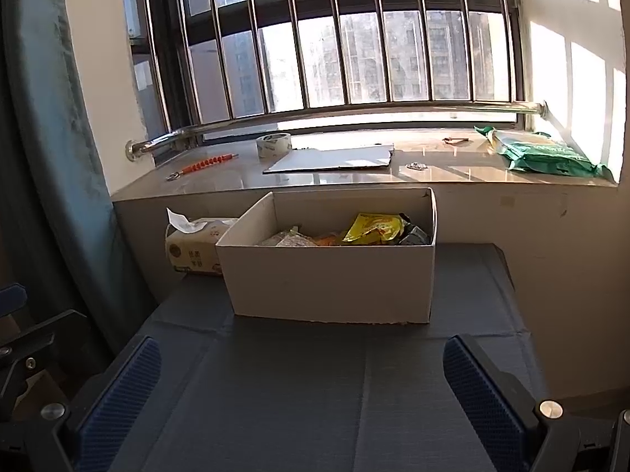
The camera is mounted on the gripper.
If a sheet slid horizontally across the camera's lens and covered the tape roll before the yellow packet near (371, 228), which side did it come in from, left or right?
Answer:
Left
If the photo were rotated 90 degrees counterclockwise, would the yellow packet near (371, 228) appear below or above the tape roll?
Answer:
Above
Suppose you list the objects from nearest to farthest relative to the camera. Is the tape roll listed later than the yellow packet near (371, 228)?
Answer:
Yes
